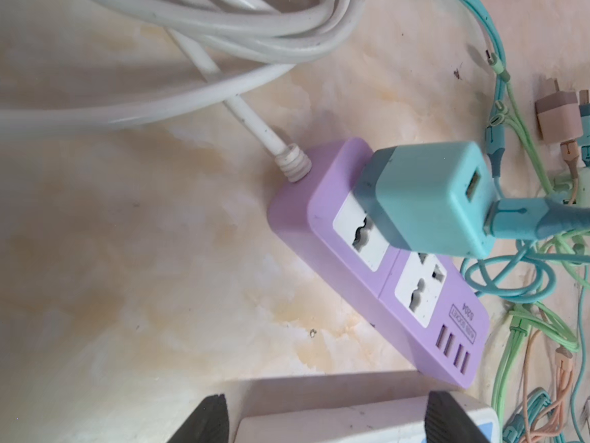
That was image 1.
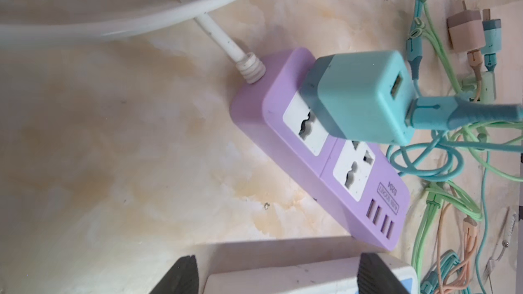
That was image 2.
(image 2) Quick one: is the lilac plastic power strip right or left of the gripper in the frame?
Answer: right
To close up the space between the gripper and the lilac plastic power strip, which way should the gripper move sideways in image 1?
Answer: right
